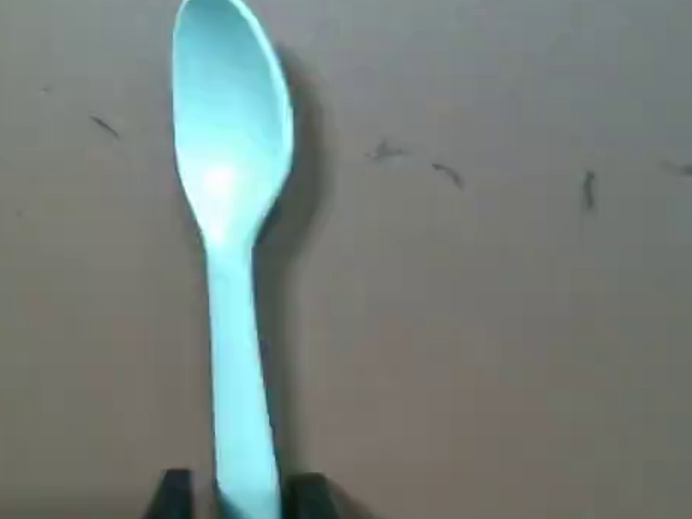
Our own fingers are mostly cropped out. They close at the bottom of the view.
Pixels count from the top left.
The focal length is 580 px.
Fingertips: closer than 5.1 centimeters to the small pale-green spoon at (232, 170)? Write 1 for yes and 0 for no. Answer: 0
